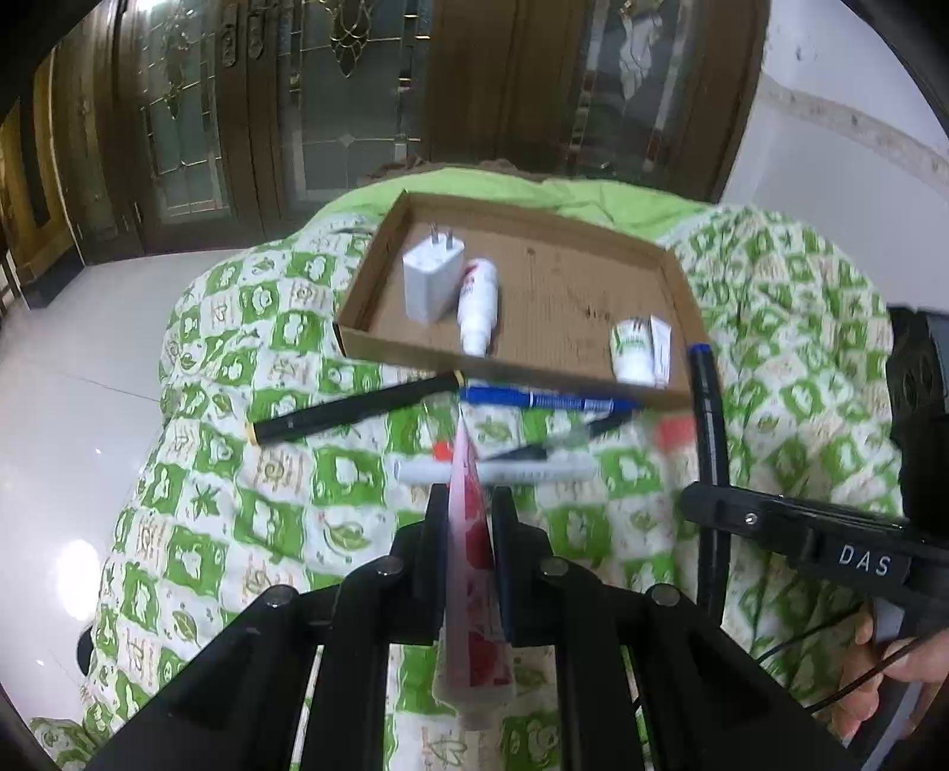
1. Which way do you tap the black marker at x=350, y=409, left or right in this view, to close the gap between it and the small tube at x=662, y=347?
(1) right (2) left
1
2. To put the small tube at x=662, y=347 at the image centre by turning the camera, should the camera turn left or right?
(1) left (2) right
2
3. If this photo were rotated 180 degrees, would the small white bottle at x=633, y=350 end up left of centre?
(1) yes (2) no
1
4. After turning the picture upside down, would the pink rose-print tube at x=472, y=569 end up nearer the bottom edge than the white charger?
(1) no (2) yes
1
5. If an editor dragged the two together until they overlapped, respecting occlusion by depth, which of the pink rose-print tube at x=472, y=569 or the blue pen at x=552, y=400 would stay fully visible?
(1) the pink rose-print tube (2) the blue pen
1
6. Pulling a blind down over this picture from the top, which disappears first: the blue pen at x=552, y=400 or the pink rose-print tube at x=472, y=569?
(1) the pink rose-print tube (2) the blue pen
2
